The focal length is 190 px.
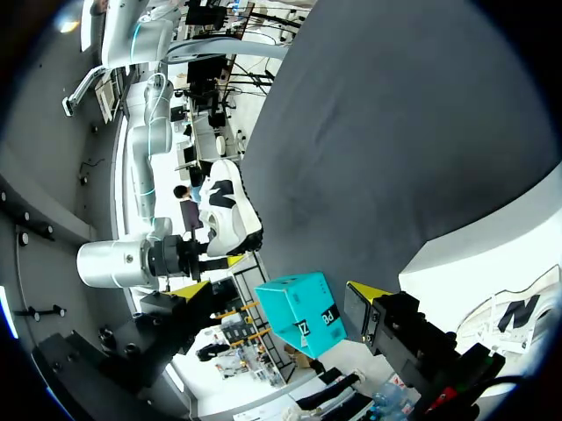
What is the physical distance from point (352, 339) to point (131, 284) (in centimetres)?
69.8

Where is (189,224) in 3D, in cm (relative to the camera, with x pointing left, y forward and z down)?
(164.7, 310.6, 16.7)

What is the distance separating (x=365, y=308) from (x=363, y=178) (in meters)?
0.372

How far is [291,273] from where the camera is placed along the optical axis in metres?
0.828

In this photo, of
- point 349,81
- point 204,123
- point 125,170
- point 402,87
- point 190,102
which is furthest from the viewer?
point 204,123

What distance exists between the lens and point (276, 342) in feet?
10.353

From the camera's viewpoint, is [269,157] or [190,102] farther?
[190,102]

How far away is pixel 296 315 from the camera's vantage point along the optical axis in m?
0.520

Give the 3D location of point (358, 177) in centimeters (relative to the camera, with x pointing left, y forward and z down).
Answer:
(-18.2, 39.5, -8.6)

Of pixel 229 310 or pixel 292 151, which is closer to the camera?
pixel 292 151

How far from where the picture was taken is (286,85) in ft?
1.658

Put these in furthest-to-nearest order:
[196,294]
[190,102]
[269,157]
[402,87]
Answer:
1. [190,102]
2. [269,157]
3. [402,87]
4. [196,294]

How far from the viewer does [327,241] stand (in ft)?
1.801

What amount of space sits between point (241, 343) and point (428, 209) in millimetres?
3084

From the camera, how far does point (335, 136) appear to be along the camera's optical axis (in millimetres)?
417

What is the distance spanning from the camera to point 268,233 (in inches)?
37.29

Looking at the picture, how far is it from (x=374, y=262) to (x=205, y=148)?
406.2 centimetres

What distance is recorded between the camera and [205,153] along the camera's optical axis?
3611 millimetres

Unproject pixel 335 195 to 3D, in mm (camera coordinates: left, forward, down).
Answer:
(-148, 479, -53)

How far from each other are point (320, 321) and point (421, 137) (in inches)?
23.31

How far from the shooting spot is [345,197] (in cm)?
44.8

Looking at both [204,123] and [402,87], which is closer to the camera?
[402,87]

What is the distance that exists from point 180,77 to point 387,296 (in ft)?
15.678
